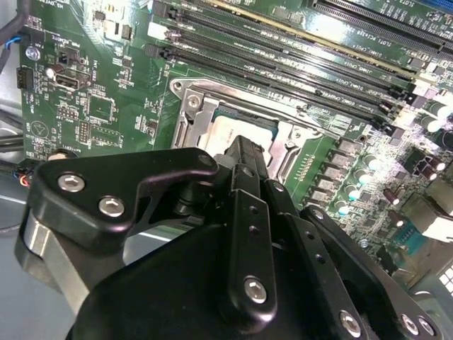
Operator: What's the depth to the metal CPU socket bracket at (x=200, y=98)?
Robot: roughly 6.9 in
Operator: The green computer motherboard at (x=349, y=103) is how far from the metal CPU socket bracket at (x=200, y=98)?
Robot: roughly 3.7 in
